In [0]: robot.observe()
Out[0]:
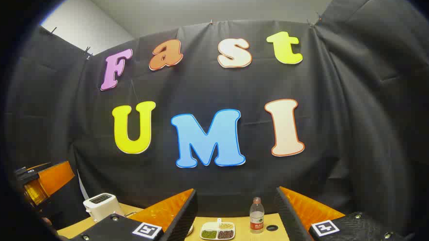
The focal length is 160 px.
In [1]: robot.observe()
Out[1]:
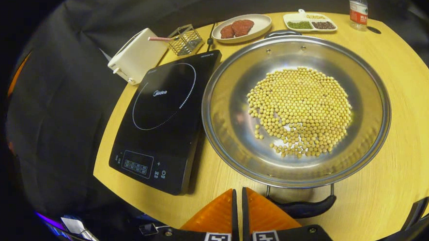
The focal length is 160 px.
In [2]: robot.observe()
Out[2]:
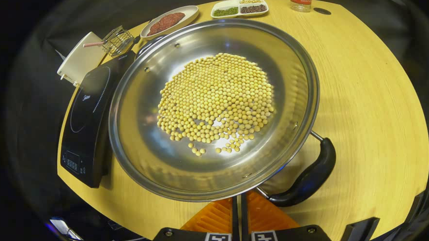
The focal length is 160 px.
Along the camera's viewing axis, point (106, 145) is 271 millimeters out.
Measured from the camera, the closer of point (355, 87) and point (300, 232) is point (300, 232).
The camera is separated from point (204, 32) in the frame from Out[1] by 561 millimeters.
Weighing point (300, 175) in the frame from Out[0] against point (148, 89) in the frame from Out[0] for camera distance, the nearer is point (300, 175) in the frame from Out[0].
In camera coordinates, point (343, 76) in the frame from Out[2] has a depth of 187 millimeters.
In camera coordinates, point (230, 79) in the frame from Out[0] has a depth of 709 millimeters.
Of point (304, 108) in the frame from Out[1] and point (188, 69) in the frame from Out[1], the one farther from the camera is point (188, 69) in the frame from Out[1].
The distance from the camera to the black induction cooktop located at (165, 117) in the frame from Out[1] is 315 millimeters.
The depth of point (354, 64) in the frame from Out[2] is 187 millimeters.
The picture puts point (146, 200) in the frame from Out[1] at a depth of 299 millimeters.
